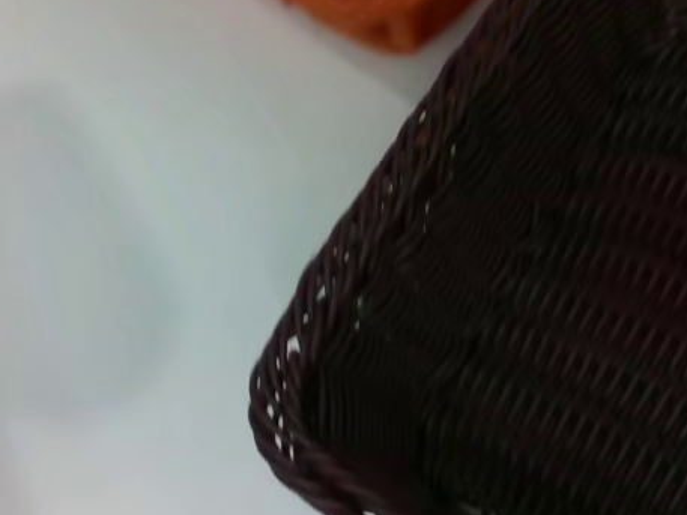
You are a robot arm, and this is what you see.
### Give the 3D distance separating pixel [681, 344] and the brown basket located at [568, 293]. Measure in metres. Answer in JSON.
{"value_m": 0.044}

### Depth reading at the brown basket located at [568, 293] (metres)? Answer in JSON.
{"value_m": 0.354}

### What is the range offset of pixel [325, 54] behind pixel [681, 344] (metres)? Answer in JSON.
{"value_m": 0.095}

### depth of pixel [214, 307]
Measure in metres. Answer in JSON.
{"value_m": 0.398}

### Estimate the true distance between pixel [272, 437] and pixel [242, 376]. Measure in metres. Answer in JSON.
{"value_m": 0.109}

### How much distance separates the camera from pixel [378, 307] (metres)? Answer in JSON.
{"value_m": 0.315}

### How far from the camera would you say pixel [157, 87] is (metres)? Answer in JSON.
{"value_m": 0.444}

